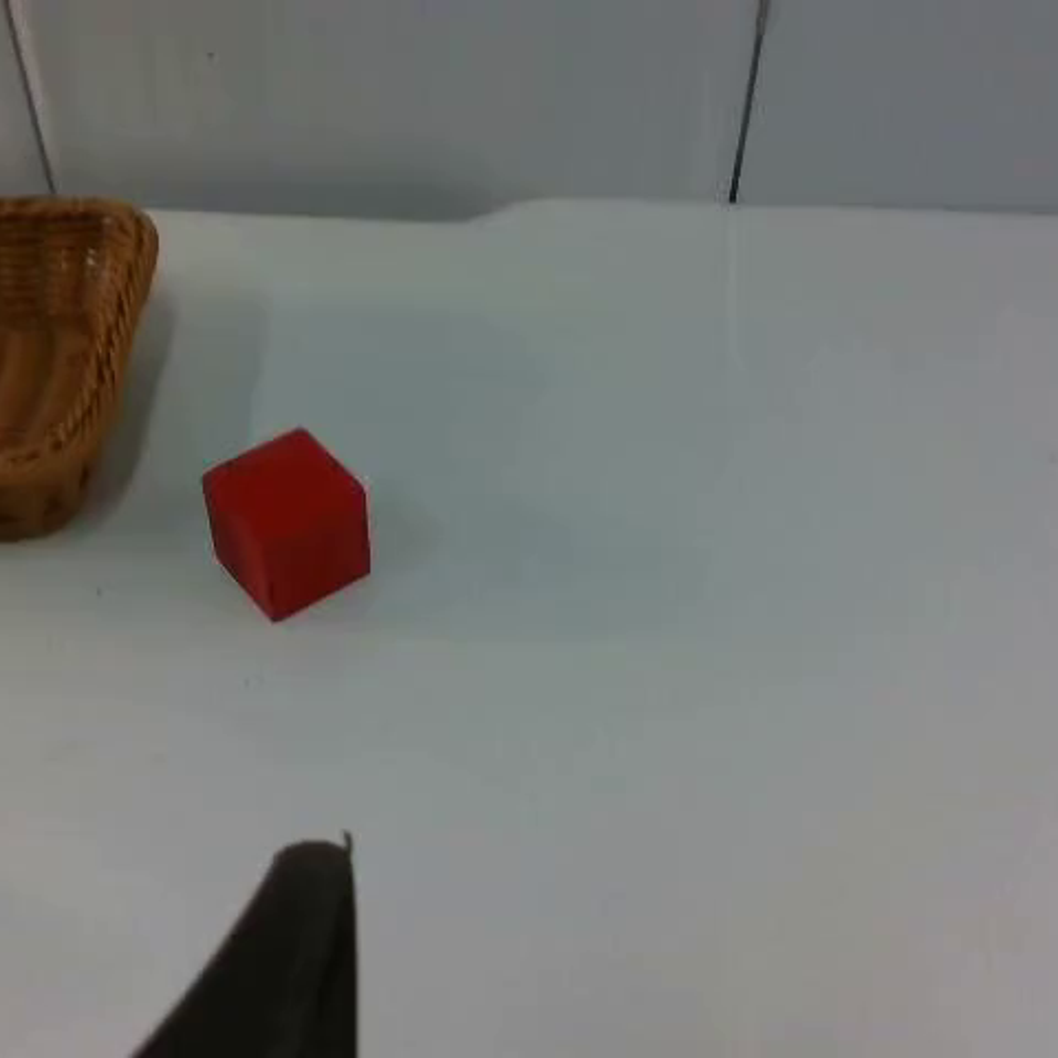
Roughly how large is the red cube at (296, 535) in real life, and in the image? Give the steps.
Actual size ≈ 6.8 cm
Edges: (253, 449), (327, 597)
Size in pixels = sqrt((327 - 253)^2 + (597 - 449)^2) = 165 px
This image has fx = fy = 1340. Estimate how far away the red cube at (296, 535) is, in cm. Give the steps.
Distance = focal length * actual size / size in pixels = 1340 * 6.8 / 165 = 55.2 cm
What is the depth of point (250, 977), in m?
0.09
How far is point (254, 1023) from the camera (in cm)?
8.5
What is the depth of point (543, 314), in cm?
69.2
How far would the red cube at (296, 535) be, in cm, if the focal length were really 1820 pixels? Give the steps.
Distance = focal length * actual size / size in pixels = 1820 * 6.8 / 165 = 75.0 cm
